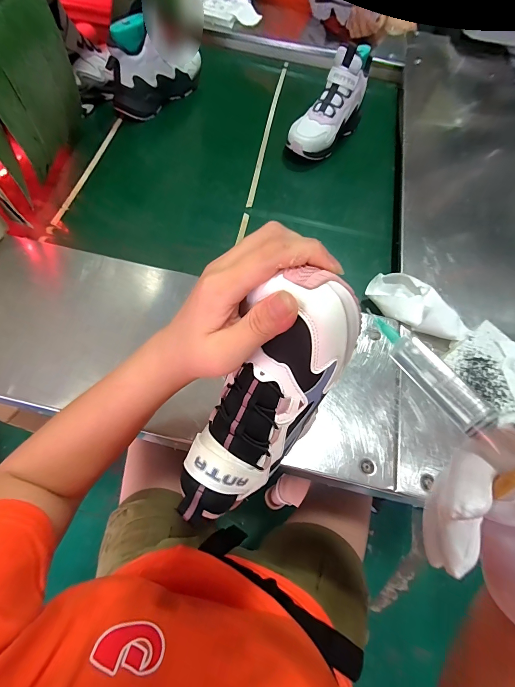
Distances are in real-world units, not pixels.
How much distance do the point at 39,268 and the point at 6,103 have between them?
222 millimetres

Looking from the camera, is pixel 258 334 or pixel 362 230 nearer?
pixel 258 334

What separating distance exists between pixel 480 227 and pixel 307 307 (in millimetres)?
585

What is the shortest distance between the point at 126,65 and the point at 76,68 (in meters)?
0.116

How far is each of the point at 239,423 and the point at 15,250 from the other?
479 mm

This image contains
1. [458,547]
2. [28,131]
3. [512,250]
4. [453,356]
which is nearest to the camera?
[458,547]

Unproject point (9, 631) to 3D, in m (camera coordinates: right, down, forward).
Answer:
(-0.143, 0.166, 0.184)

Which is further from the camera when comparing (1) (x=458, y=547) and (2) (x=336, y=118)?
(2) (x=336, y=118)

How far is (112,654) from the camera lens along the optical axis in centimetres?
19.5

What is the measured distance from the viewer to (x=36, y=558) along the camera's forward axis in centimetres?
22.6

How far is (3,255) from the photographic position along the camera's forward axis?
0.476 meters

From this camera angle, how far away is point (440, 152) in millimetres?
951

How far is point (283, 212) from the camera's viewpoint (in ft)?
1.932

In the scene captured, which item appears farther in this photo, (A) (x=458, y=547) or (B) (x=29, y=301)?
(B) (x=29, y=301)

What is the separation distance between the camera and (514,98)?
794 millimetres

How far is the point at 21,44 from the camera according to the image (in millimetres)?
447

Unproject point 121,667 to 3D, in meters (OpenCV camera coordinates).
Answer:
(-0.081, 0.193, 0.190)

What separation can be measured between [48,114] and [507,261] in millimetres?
796

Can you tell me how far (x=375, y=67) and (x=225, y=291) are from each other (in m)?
1.014

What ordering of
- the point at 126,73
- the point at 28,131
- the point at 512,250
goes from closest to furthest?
the point at 28,131 < the point at 512,250 < the point at 126,73

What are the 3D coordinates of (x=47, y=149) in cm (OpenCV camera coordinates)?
(-34.9, -32.2, 53.1)

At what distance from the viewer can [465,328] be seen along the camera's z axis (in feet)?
1.475

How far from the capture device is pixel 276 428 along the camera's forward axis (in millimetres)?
230
